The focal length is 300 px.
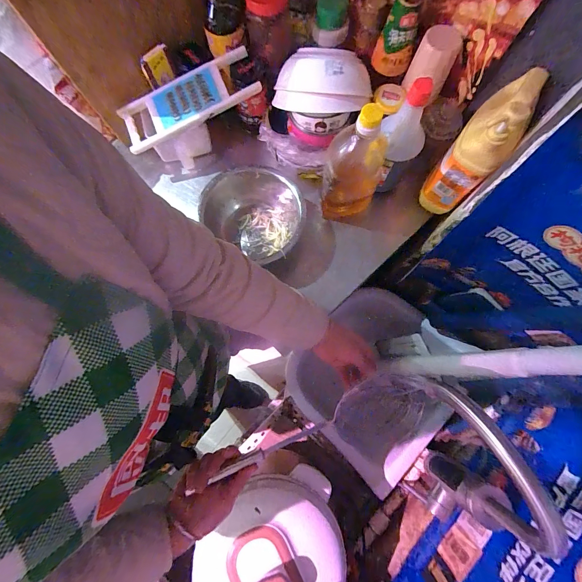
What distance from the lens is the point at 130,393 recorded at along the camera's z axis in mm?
236

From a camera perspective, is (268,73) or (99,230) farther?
(268,73)

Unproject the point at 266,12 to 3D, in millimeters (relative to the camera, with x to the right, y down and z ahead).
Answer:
(-41, -469, 498)

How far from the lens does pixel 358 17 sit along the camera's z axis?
53.0 centimetres

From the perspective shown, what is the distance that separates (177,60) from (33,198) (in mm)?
571

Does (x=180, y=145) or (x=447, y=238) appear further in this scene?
(x=180, y=145)

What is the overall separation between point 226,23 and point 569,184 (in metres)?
0.59

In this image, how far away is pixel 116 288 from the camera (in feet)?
0.72

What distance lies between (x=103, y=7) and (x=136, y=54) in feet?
0.22

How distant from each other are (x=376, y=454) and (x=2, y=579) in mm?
669

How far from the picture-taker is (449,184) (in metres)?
0.51

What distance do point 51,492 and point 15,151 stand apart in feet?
0.69

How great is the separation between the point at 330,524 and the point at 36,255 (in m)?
0.59

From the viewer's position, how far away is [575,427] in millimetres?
450

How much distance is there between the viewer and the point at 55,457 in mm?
196

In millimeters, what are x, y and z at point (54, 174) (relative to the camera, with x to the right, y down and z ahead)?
(-134, -66, 168)

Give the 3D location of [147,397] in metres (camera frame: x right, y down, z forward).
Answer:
(-0.125, 0.092, 0.258)

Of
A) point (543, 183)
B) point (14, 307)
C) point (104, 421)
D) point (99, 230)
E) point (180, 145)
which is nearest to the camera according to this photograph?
point (14, 307)

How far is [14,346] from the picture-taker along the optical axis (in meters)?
0.17

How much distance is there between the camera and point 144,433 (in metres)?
0.27

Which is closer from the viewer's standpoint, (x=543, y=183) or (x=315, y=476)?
(x=543, y=183)

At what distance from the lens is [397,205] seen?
610mm

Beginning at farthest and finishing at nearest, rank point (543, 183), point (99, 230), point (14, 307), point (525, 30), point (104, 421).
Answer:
point (525, 30) > point (543, 183) > point (104, 421) > point (99, 230) > point (14, 307)
